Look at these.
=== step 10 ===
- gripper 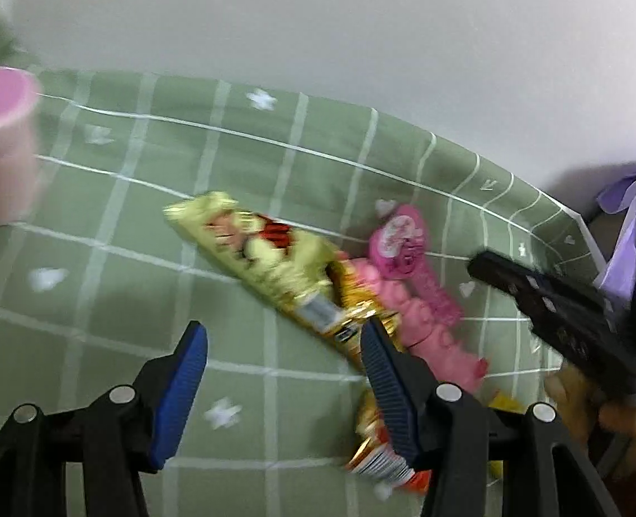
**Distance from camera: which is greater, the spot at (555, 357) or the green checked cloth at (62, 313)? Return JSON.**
{"result": "spot at (555, 357)"}

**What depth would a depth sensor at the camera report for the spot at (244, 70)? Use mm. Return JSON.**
{"result_mm": 184}

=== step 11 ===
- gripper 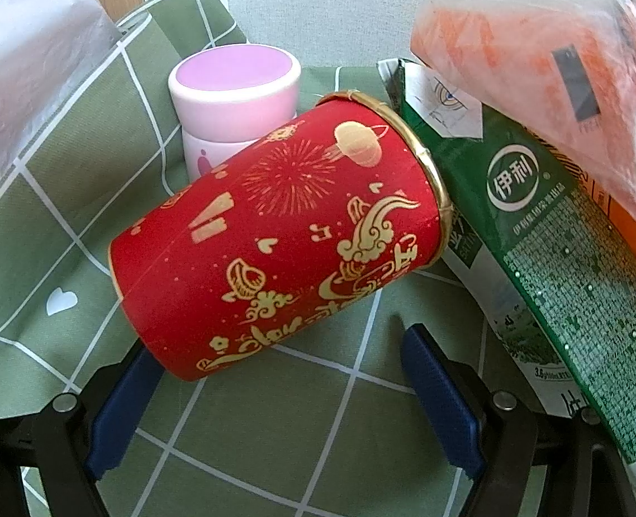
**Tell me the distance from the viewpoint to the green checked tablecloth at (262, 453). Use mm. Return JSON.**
{"result_mm": 103}

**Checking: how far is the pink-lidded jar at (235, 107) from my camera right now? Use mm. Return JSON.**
{"result_mm": 116}

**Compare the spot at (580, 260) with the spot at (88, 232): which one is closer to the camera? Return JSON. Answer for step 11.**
{"result": "spot at (580, 260)"}

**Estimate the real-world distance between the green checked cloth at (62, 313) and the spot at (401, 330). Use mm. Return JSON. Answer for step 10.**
{"result_mm": 193}

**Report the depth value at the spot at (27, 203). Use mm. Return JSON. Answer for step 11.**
{"result_mm": 76}

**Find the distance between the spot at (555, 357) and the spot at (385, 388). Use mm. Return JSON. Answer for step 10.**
{"result_mm": 302}

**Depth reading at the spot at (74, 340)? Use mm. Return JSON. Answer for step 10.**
{"result_mm": 118}

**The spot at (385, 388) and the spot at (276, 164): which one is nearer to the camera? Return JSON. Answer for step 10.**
{"result": "spot at (385, 388)"}

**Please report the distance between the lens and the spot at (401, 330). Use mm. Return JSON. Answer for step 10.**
{"result_mm": 217}

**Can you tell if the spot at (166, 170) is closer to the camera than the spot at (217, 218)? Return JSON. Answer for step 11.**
{"result": false}

